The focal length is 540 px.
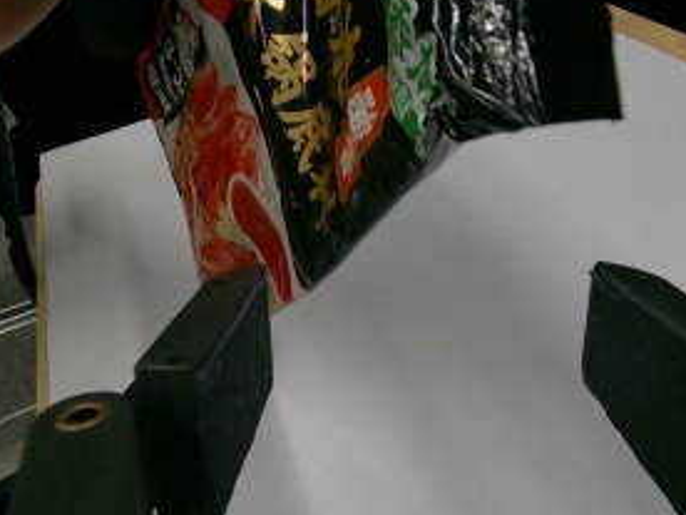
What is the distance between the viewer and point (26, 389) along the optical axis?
115.8 centimetres

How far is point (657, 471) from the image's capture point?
0.080 m

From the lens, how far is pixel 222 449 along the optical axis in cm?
7.9

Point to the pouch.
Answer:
(354,85)

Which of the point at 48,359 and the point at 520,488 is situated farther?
the point at 48,359

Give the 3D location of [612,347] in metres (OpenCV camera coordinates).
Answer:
(0.048, 0.016, 0.092)

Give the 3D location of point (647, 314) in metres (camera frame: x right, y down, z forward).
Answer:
(0.048, 0.009, 0.081)

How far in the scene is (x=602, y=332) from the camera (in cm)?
9.6

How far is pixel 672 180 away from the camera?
325 mm

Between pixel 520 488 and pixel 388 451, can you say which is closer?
pixel 520 488

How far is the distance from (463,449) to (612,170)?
0.218 meters

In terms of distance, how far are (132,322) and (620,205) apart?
29.2 centimetres

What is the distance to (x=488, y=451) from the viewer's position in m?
0.223

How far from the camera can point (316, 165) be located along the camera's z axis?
0.150 metres

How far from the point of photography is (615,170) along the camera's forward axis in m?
0.340

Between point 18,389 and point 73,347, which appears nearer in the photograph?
point 73,347

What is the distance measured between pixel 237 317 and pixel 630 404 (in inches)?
2.63

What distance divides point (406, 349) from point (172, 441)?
0.664 feet
